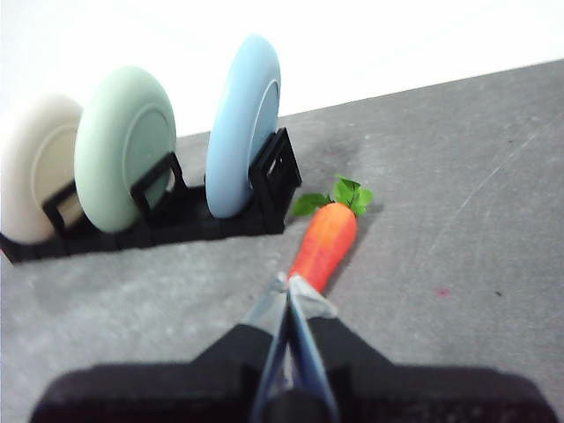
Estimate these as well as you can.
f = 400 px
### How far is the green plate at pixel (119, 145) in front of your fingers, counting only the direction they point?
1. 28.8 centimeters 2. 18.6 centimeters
1

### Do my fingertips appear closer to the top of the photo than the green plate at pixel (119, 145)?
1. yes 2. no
2

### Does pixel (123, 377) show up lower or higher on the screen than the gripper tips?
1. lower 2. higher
1

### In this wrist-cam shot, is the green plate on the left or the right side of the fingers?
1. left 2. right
1

